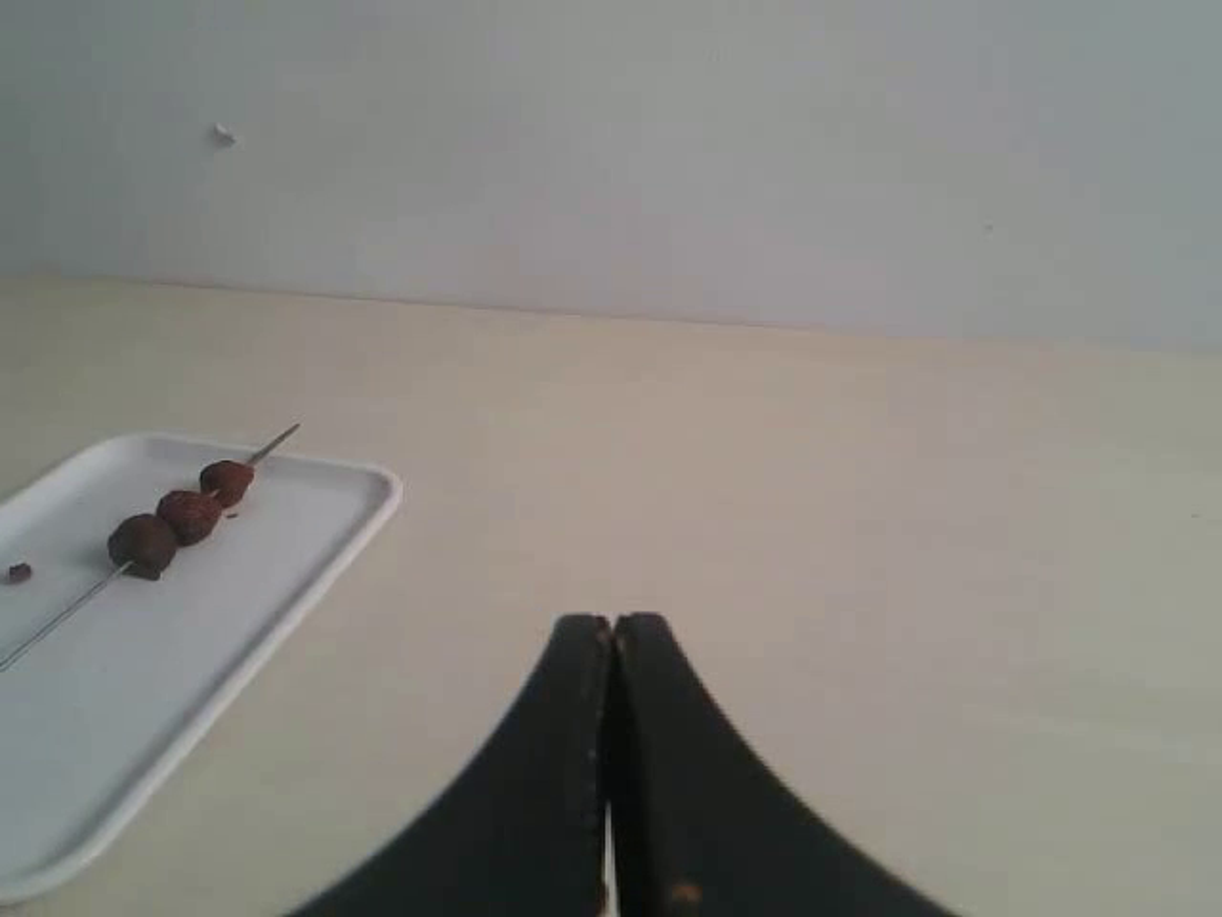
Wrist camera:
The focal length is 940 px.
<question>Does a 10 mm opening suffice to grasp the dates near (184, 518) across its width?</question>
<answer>no</answer>
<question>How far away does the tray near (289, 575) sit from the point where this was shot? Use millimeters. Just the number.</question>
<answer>443</answer>
